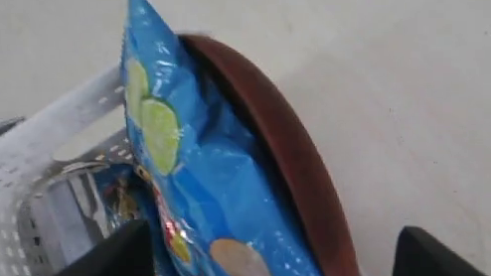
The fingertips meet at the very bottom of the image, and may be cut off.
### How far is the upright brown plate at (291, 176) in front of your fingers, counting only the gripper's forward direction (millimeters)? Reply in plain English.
24 millimetres or so.

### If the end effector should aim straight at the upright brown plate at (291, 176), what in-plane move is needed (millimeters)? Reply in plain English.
Just 8 millimetres right and 15 millimetres up.

